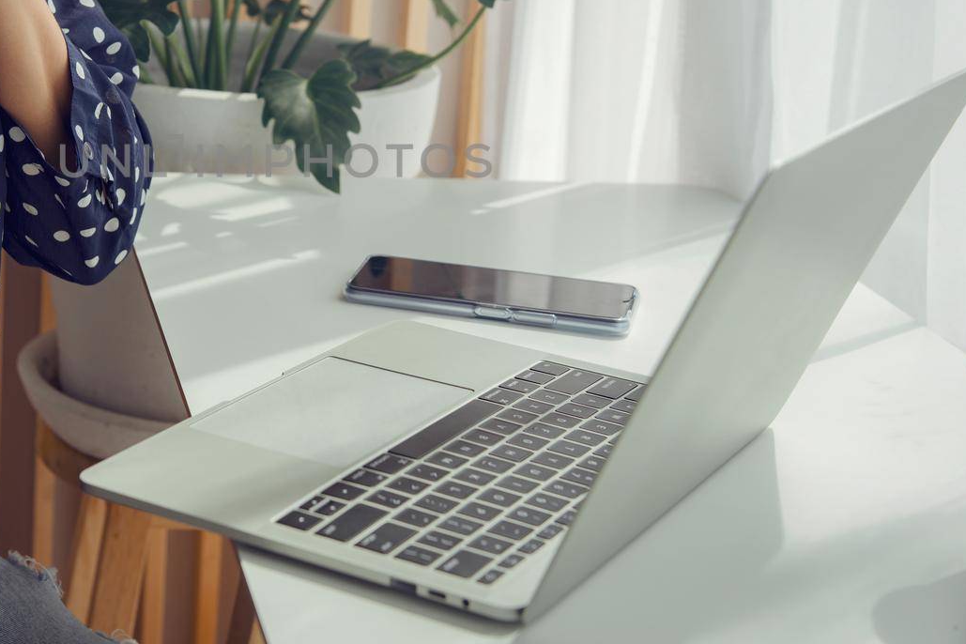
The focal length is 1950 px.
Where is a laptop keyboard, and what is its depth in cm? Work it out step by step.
Pixel: (482, 476)
Opposite edges: (280, 524), (640, 392)
Size in the image = √((640 − 280)² + (524 − 392)²) = 383 px
True size ≈ 15.7 cm
Distance = focal length × true size / size in the image = 1950 × 15.7 / 383 = 79.9 cm
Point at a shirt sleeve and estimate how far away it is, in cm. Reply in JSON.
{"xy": [97, 140], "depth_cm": 99.5}
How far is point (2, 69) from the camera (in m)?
0.958
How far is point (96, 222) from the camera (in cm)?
100.9
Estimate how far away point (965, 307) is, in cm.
103.0
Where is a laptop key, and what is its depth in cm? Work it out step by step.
Pixel: (445, 430)
Opposite edges: (394, 453), (495, 404)
Size in the image = √((495 − 394)² + (453 − 404)²) = 112 px
True size ≈ 4.9 cm
Distance = focal length × true size / size in the image = 1950 × 4.9 / 112 = 85.3 cm
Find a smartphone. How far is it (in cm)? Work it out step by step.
Pixel: (494, 295)
Opposite edges: (346, 283), (632, 313)
Size in the image = √((632 − 346)² + (313 − 283)²) = 288 px
True size ≈ 15.4 cm
Distance = focal length × true size / size in the image = 1950 × 15.4 / 288 = 104.3 cm
